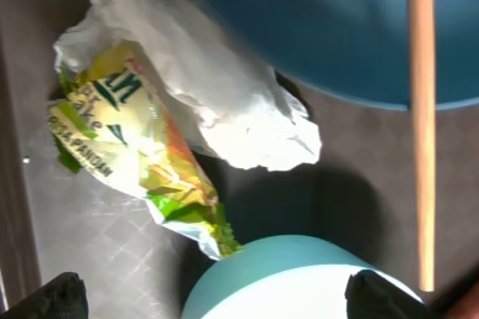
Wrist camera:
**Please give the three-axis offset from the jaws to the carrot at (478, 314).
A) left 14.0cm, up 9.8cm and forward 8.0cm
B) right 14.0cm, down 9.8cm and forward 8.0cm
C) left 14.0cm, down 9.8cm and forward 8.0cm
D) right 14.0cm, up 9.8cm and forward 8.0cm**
B

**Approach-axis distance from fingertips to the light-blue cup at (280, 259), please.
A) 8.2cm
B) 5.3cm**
B

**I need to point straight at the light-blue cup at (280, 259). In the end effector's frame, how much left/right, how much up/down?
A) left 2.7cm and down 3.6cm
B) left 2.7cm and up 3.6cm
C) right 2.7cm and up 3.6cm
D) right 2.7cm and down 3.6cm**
D

